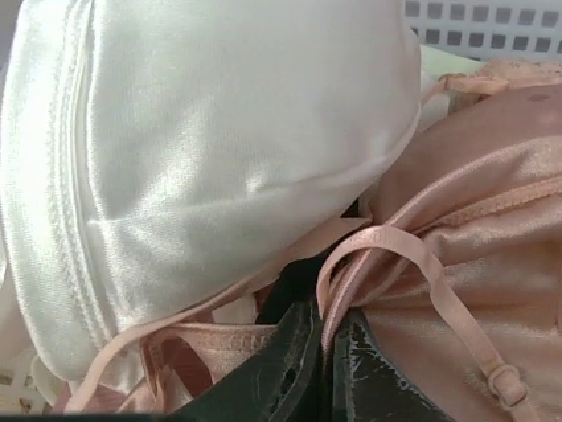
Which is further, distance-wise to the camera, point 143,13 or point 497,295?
point 497,295

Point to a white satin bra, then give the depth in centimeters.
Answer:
(189,121), 12.3 centimeters

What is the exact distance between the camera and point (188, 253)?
0.404ft

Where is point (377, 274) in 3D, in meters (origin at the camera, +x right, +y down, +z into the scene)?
(0.025, 0.016, 0.145)

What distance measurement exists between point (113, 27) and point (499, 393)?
0.128 m

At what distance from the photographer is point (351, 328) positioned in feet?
0.385

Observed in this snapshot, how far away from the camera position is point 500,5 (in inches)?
9.67

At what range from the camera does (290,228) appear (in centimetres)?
12.8

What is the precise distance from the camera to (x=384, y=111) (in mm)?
139

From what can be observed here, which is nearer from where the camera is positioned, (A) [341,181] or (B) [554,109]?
(A) [341,181]

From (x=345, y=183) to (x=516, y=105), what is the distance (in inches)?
3.23

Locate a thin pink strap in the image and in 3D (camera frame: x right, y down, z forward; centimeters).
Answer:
[413,254], at (3.4, 1.1, 14.3)

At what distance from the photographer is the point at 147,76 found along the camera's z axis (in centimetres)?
12.5

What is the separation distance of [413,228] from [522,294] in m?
0.036

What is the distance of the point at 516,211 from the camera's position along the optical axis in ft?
0.506

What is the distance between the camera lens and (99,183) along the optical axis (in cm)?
12.3

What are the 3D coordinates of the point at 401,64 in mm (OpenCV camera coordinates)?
(32, -38, 146)

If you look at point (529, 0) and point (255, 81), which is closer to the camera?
point (255, 81)

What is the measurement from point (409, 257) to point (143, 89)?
0.074 m
